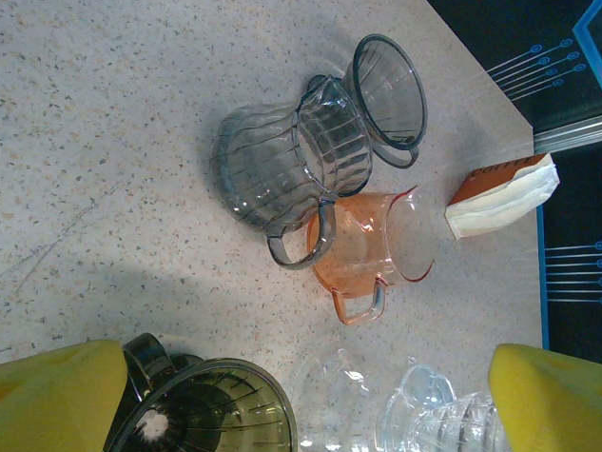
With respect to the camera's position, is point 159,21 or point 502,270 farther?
point 502,270

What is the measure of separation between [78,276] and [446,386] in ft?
0.888

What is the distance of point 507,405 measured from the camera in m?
0.085

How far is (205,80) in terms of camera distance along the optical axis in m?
0.302

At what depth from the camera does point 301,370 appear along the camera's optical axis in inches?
12.75

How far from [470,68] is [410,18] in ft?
0.609

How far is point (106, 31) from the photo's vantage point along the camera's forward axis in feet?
0.839

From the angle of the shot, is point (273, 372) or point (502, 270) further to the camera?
point (502, 270)

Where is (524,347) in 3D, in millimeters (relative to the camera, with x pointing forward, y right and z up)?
(83, 51, -28)

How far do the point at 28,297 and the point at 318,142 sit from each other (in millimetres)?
235

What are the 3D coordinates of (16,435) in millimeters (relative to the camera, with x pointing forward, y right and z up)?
(61, -47, -35)

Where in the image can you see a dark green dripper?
(205, 411)

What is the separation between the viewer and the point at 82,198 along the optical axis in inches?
9.14

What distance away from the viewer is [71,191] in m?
0.229

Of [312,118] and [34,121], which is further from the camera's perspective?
[312,118]

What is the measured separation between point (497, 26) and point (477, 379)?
0.563 meters

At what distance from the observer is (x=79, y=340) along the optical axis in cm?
22.1

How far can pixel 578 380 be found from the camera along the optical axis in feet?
0.227
